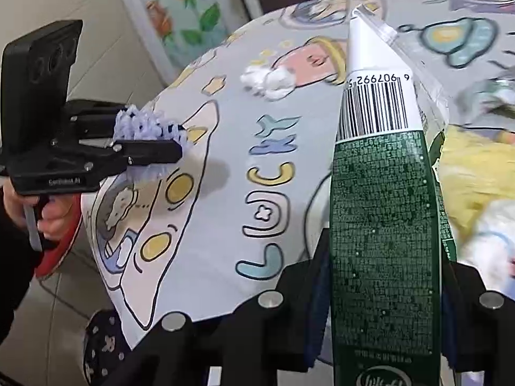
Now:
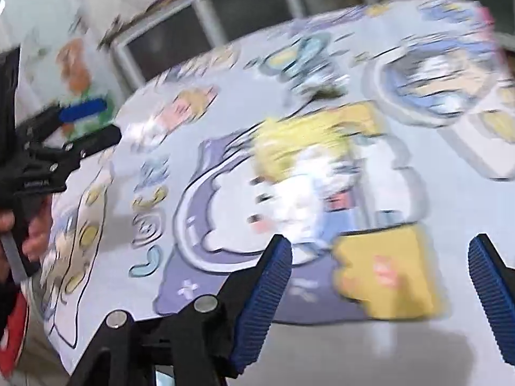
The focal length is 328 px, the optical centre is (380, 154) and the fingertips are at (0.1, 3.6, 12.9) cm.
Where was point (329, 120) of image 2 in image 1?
out of view
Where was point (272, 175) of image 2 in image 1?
[455, 212]
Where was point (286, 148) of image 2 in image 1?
[479, 184]
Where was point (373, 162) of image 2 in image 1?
out of view
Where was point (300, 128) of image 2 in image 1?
[492, 157]
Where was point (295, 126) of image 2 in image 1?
[486, 153]
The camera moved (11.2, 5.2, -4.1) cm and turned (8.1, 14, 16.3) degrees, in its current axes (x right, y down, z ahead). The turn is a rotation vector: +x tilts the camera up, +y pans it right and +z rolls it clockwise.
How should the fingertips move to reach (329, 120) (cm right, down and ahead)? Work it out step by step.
Same point in image 1: out of view, so can't triangulate
Depth by eye ≈ 33.4 cm
Right of the camera = (x - centre x) * depth / focal length = (329 - 380) * 33.4 / 328 = -5.2 cm
Down from the camera = (y - centre y) * depth / focal length = (120 - 154) * 33.4 / 328 = -3.5 cm
From the fingertips = (right, down, depth) - fingertips = (-5.2, -3.5, 33.4) - (0.1, 3.6, 12.9) = (-5.3, -7.1, 20.5) cm
Is that point where the fingertips would close? no
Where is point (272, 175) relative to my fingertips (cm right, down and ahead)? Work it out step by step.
Same point in image 1: (455, 212)
Lens distortion: small
Corrected for the turn = (455, 212) rotated by (-8.1, -14, -16.3) degrees = (395, 246)
Disparity in x = 395 - 272 = 123 px
Pixels from centre = 395 - 380 = 15 px
Depth = (focal length * move right - pixels from centre * move ahead) / disparity = (328 * 11.2 - 15 * (-4.1)) / 123 = (3673.6 - (-61.5)) / 123 = 3735.1 / 123 = 30.4 cm
Right of the camera ≈ -10.3 cm
Down from the camera ≈ 2.0 cm
From the fingertips = (right, down, depth) - fingertips = (-10.3, 2.0, 30.4) - (0.1, 3.6, 12.9) = (-10.4, -1.6, 17.5) cm
Is that point where the fingertips would close? no
